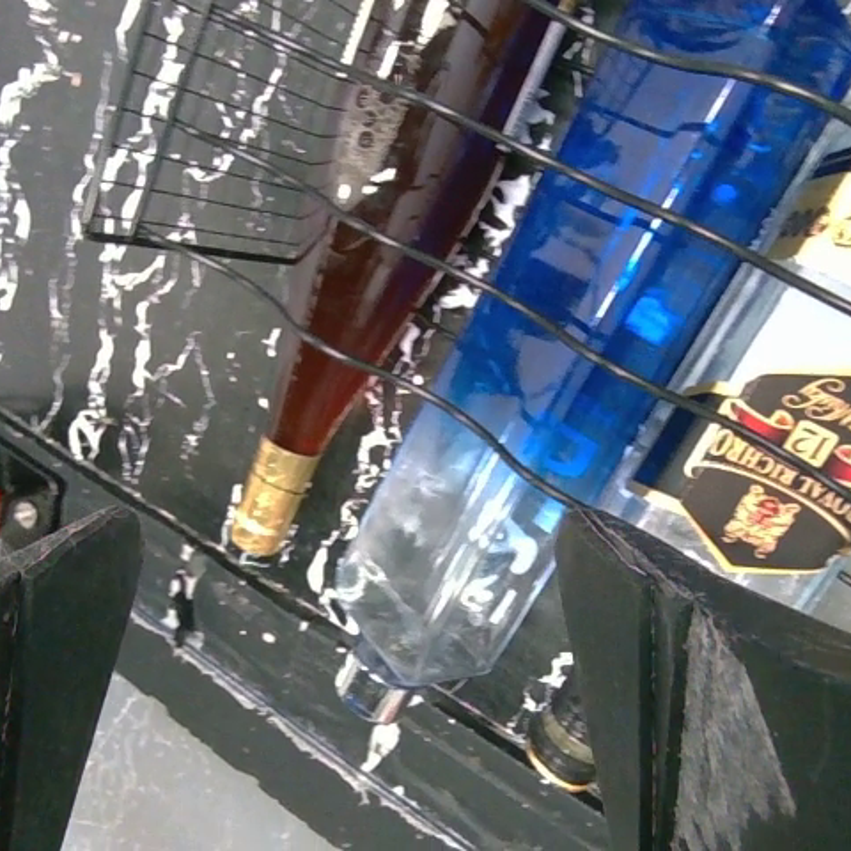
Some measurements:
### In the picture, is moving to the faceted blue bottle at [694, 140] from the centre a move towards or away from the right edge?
towards

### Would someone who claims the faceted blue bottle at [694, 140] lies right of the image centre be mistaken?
no

